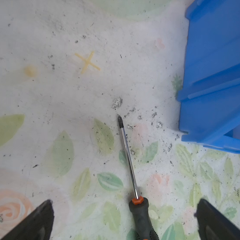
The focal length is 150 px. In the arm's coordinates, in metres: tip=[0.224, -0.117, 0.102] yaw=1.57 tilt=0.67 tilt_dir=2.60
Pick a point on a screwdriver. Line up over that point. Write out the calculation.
Screwdriver: pixel (131, 178)
Going straight down, the gripper lands at: (96, 179)
Offset right in the image ≈ 0.044 m
Offset up in the image ≈ -0.003 m
Image right, in the arm's axes = (cos(yaw), sin(yaw)) = (cos(1.57), sin(1.57)) = (0.001, 1.000)
Image up, in the arm's axes = (-sin(yaw), cos(yaw)) = (-1.000, 0.001)
Move = offset right × image right + offset up × image up = 0.044 × (0.001, 1.000) + (-0.003) × (-1.000, 0.001) = (0.003, 0.044) m
Goal = tip + move = (0.224, -0.117) + (0.003, 0.044) = (0.227, -0.073) m
Distance to move = √(0.003² + 0.044²) = 0.044 m
Lined up already (within 0.02 m)? 0.044 ≥ 0.02, so no
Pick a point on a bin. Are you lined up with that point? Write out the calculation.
Bin: pixel (239, 67)
Going straight down, the gripper lands at: (96, 179)
Offset right in the image ≈ 0.116 m
Offset up in the image ≈ 0.107 m
Image right, in the arm's axes = (cos(yaw), sin(yaw)) = (cos(1.57), sin(1.57)) = (0.001, 1.000)
Image up, in the arm's axes = (-sin(yaw), cos(yaw)) = (-1.000, 0.001)
Move = offset right × image right + offset up × image up = 0.116 × (0.001, 1.000) + 0.107 × (-1.000, 0.001) = (-0.107, 0.116) m
Goal = tip + move = (0.224, -0.117) + (-0.107, 0.116) = (0.117, -0.001) m
Distance to move = √((-0.107)² + 0.116²) = 0.158 m
Lined up (within 0.02 m)? 0.158 ≥ 0.02, so no
